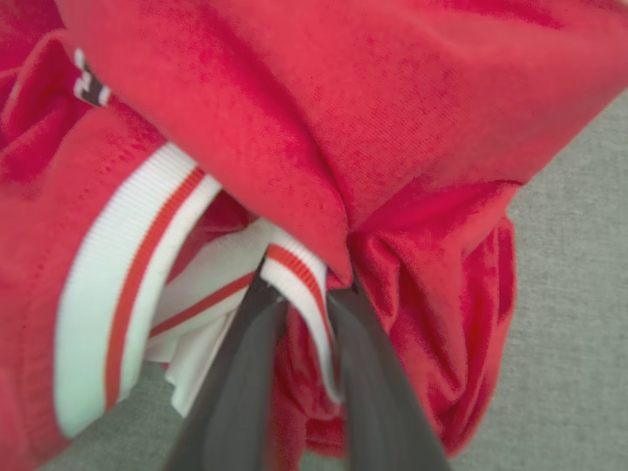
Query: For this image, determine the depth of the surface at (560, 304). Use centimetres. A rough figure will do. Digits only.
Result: 11
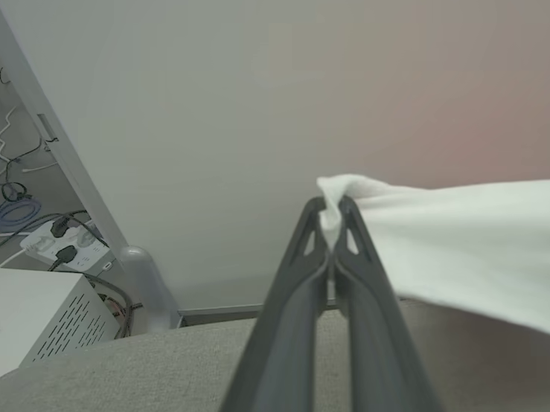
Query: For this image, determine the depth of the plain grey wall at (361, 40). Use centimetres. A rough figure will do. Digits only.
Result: 32
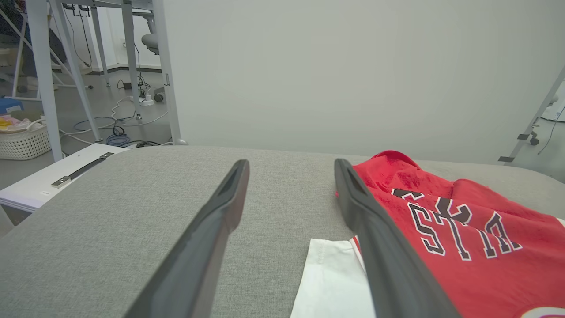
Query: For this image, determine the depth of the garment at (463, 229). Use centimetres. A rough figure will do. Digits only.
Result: 27
